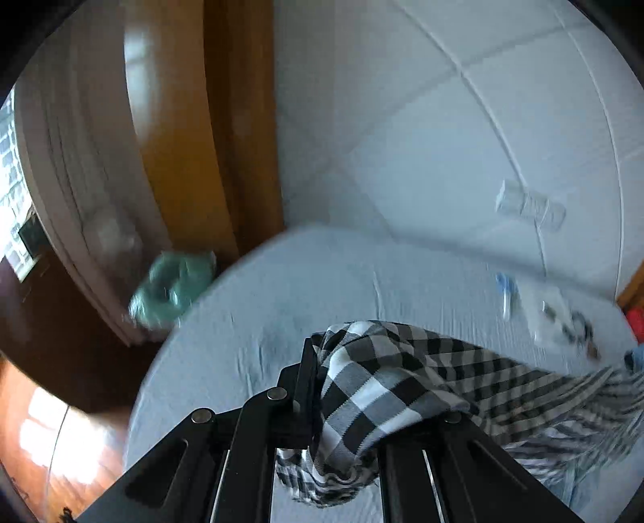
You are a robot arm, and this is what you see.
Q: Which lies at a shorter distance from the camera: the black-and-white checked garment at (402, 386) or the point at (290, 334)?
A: black-and-white checked garment at (402, 386)
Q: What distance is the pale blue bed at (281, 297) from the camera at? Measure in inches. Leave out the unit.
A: 19.2
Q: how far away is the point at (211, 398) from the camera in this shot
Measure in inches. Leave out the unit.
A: 13.3
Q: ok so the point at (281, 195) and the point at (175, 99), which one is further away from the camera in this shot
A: point at (281, 195)
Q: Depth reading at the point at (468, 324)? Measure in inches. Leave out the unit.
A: 17.7
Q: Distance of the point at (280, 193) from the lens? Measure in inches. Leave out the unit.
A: 29.5
